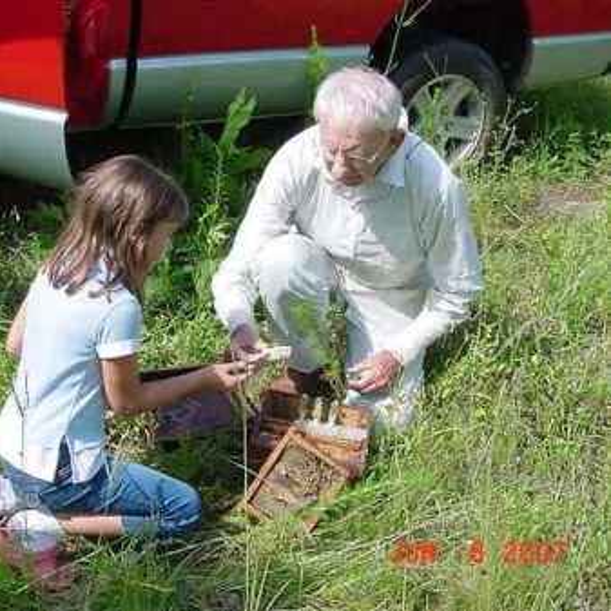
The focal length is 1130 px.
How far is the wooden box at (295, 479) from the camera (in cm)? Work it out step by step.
Opposite edges: (314, 445), (259, 521)
Actual size ≈ 24.2 cm
Size in the image = √((314 − 259)² + (521 − 445)²) = 94 px
Distance from the camera = focal length × actual size ÷ size in the image = 1130 × 24.2 ÷ 94 = 290.9 cm
